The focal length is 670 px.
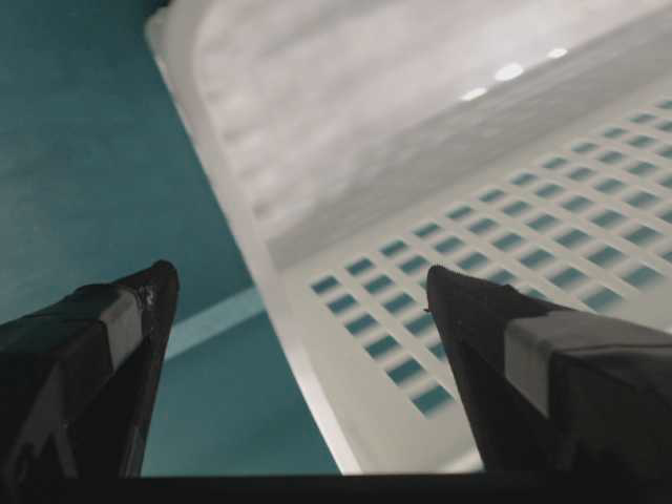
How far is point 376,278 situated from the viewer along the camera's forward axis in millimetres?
257

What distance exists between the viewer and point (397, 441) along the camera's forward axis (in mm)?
192

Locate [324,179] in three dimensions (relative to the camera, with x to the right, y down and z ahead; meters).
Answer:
(0.000, -0.028, 0.269)

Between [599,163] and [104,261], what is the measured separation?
7.98 inches

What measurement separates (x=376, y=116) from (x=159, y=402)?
0.15m

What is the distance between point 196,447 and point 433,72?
0.19 meters

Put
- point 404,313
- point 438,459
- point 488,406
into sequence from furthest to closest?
point 404,313
point 438,459
point 488,406

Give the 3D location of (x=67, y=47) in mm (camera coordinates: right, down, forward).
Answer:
(-84, -66, 219)

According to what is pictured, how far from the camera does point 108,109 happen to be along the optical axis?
0.758 feet

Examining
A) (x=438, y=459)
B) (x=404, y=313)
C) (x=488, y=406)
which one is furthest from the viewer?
(x=404, y=313)

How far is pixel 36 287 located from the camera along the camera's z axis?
9.56 inches

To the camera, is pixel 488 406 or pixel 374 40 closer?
pixel 488 406

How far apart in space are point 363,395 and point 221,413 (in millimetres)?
101

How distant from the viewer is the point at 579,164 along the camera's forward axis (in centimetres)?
28.1

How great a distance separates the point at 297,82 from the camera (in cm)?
25.2

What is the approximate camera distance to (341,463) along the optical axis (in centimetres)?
16.8

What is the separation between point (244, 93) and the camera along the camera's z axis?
0.24m

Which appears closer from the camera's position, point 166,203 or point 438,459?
point 438,459

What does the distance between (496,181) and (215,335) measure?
0.14 metres

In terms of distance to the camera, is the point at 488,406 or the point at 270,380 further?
the point at 270,380

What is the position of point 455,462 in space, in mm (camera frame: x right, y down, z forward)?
(36, 59, 184)

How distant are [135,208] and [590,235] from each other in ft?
0.55

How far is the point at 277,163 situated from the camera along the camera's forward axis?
0.26 metres
